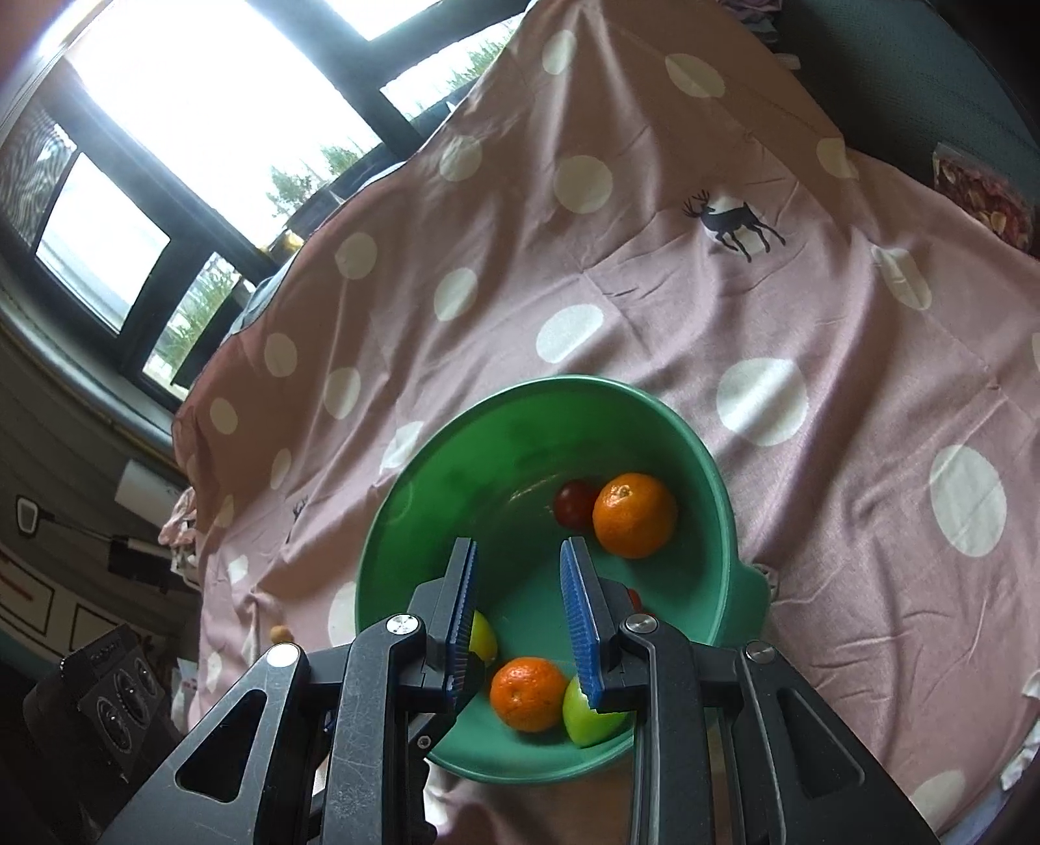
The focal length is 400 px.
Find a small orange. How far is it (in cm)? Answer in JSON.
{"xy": [634, 515], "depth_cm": 19.1}
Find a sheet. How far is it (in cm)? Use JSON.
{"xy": [637, 203], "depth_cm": 34.2}
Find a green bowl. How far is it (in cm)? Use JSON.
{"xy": [489, 473], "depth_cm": 27.1}
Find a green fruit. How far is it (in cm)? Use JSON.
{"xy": [586, 726], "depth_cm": 14.9}
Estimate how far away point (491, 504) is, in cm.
27.7
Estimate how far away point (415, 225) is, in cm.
46.2
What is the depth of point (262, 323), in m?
0.515
